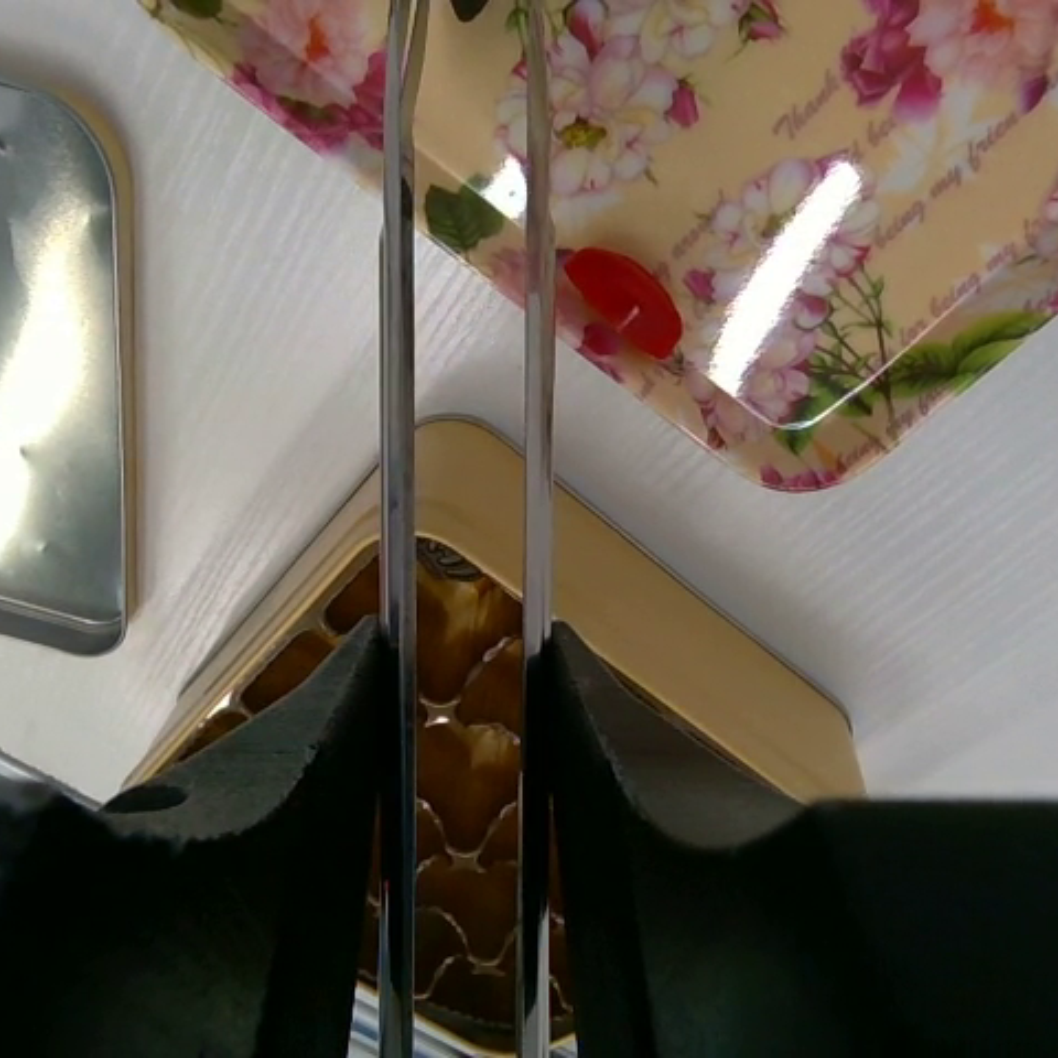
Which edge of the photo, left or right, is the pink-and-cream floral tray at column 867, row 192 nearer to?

Right

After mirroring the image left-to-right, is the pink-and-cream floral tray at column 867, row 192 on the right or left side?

Left

